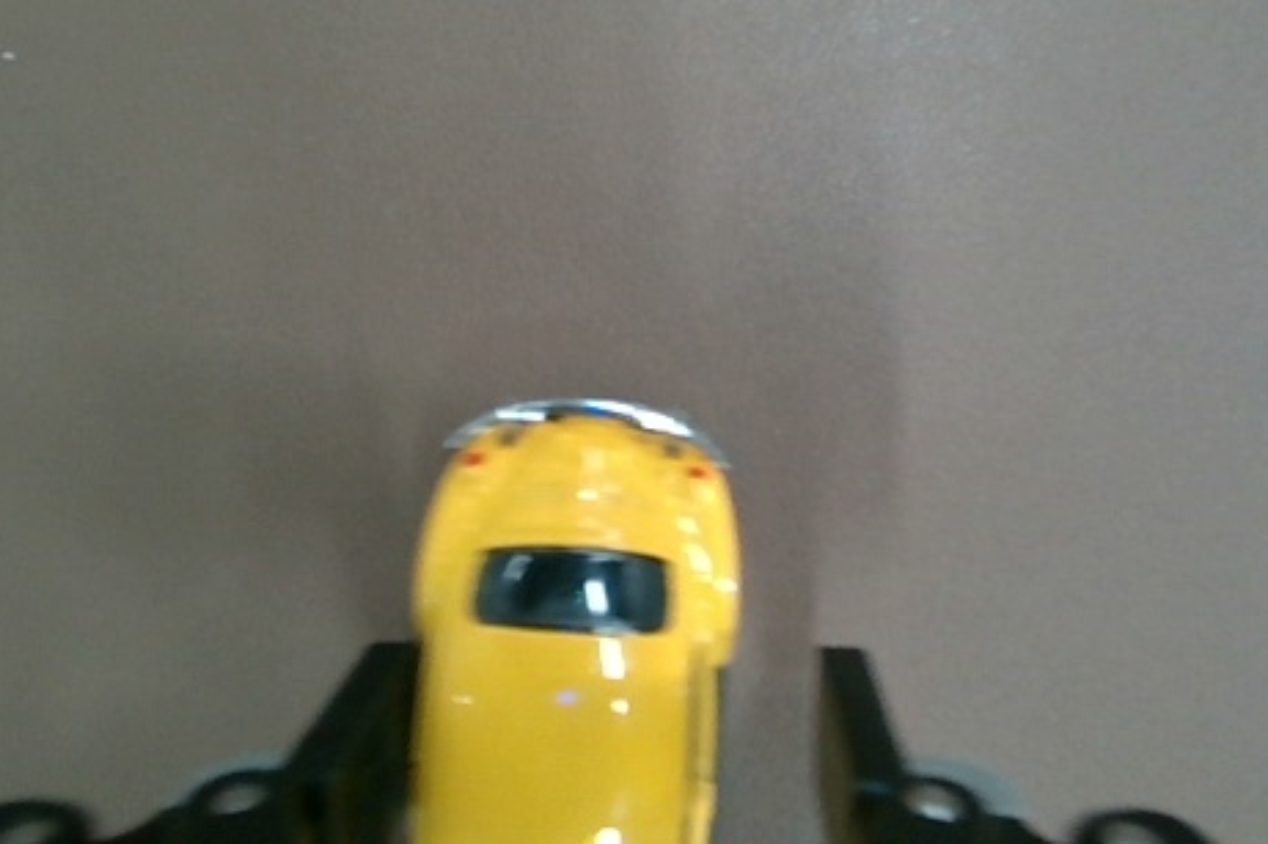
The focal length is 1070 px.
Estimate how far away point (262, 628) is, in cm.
16.6
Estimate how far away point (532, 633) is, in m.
0.128
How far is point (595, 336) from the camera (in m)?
0.170
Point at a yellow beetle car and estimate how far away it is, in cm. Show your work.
Pixel: (573, 584)
Opposite edges: (421, 678), (717, 695)
Span in pixels = √((717 - 421)² + (695 - 678)²) = 296 px
Physical span ≈ 3.7 cm
Distance = focal length · physical span / span in pixels = 1070 · 3.7 / 296 = 13.4 cm
